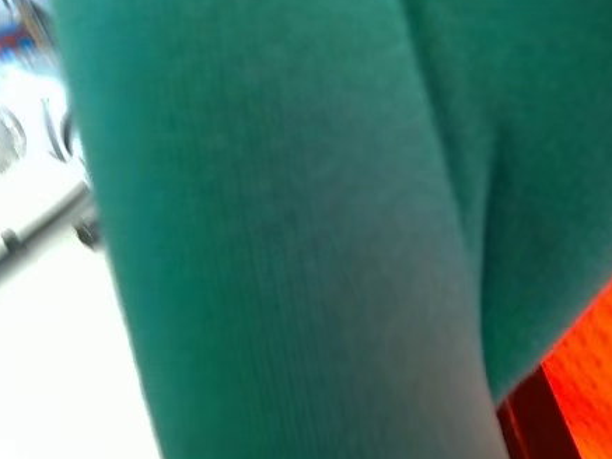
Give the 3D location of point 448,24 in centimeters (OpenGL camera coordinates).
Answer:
(1.4, 2.1, -5.4)

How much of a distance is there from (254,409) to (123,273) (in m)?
0.018

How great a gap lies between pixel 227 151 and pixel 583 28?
3.7cm

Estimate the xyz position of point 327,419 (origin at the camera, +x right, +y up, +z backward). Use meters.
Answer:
(0.002, -0.018, -0.052)

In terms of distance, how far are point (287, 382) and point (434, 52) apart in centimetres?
3.5

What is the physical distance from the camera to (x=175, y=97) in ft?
0.166

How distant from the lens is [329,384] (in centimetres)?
5.2

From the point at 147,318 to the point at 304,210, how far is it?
19mm

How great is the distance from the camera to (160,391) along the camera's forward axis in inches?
2.21

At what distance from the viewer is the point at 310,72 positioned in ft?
0.167

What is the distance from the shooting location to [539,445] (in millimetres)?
64

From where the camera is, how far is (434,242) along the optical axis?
2.20 inches

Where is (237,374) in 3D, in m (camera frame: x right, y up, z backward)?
(-0.006, -0.013, -0.052)

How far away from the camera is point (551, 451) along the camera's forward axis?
6.3cm

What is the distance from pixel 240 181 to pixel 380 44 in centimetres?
1.9

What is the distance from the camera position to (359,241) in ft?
0.173

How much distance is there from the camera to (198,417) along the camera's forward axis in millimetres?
54
